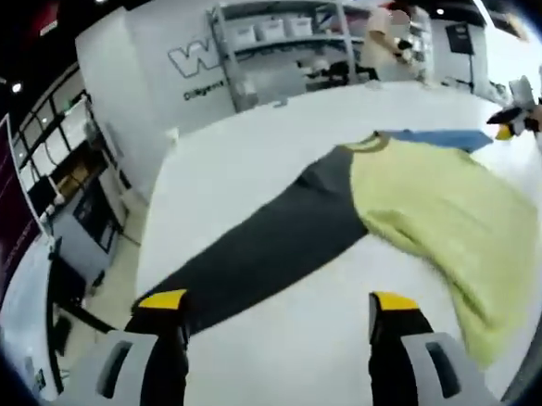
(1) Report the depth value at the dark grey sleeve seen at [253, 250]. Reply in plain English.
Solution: The dark grey sleeve seen at [253, 250] sits 0.236 meters from the camera.
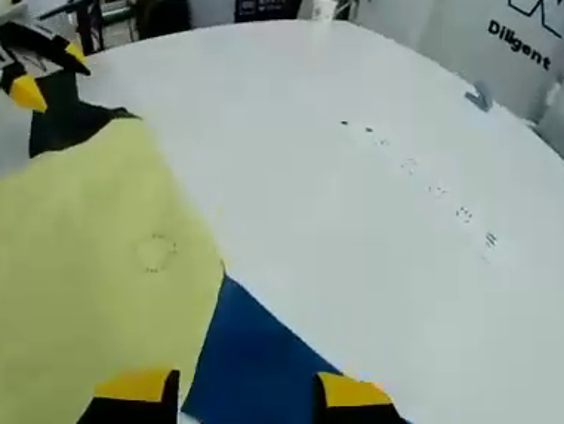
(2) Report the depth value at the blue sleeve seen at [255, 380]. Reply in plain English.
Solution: The blue sleeve seen at [255, 380] sits 0.170 meters from the camera.
